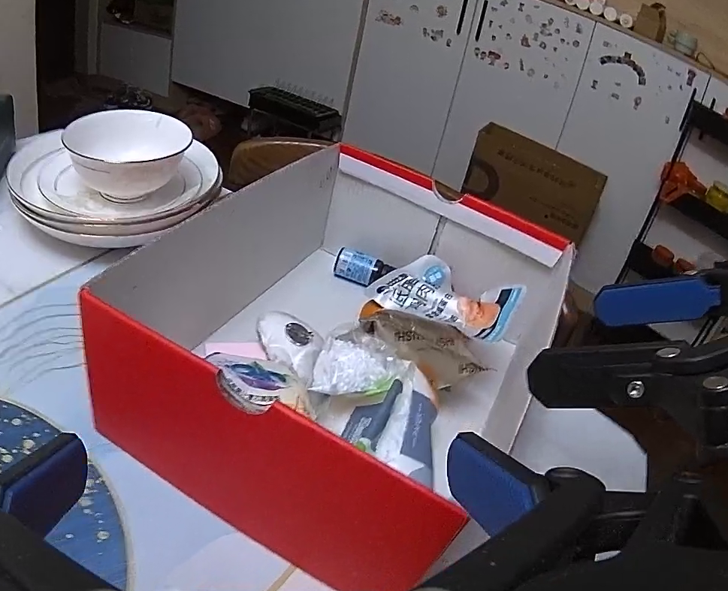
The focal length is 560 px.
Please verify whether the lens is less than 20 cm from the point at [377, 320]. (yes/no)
No
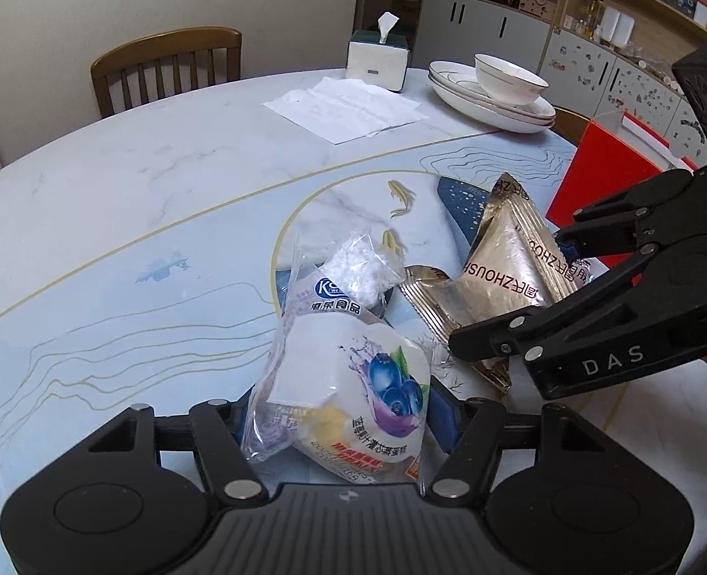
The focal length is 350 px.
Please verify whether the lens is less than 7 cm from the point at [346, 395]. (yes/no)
No
